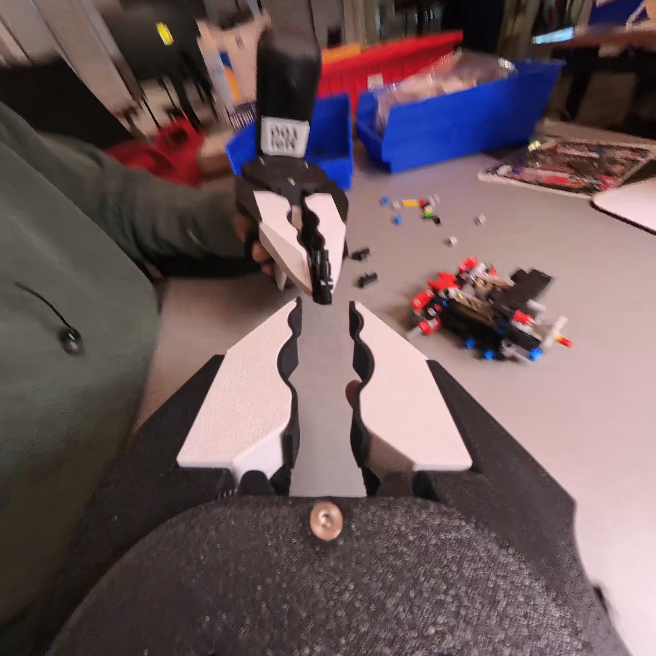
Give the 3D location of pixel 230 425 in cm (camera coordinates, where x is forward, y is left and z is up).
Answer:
(7.1, 2.5, -2.5)

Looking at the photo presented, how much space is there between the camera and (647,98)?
1.46 meters

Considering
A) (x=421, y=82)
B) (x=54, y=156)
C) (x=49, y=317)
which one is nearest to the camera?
(x=49, y=317)

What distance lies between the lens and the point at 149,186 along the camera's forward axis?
355 millimetres

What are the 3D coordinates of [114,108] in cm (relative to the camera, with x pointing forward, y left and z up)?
(377.9, 293.0, 301.9)

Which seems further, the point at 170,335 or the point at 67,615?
the point at 170,335

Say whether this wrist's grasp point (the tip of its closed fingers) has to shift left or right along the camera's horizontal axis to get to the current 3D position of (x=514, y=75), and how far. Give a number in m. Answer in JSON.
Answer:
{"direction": "right", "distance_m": 0.287}

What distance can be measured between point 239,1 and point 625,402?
21.482 ft

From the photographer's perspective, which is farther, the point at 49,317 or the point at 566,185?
the point at 566,185

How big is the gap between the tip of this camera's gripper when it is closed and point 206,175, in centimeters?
73.9

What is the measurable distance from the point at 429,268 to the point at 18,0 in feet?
20.63

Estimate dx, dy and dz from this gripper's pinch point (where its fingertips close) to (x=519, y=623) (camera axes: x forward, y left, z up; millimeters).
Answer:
(-114, -27, -56)

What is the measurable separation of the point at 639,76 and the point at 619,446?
7.899 ft

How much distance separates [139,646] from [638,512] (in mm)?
217

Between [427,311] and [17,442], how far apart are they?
0.954ft

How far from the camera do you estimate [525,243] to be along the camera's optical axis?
0.31 meters

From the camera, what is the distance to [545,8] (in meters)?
4.07

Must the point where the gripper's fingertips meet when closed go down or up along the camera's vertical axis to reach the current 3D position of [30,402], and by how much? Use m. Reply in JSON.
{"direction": "down", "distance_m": 0.063}

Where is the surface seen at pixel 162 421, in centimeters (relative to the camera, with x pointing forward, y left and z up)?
(7.2, 4.3, -2.4)

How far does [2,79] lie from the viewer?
737 millimetres

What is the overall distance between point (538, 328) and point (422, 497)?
6.31 inches

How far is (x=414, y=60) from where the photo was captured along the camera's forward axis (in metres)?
0.68

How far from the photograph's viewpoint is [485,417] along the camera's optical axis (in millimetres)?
74

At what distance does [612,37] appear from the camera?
1.25 metres

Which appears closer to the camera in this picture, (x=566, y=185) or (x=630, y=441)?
(x=630, y=441)

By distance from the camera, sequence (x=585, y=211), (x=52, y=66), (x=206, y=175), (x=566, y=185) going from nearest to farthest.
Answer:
(x=585, y=211) → (x=566, y=185) → (x=206, y=175) → (x=52, y=66)

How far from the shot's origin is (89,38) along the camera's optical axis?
12.061 feet
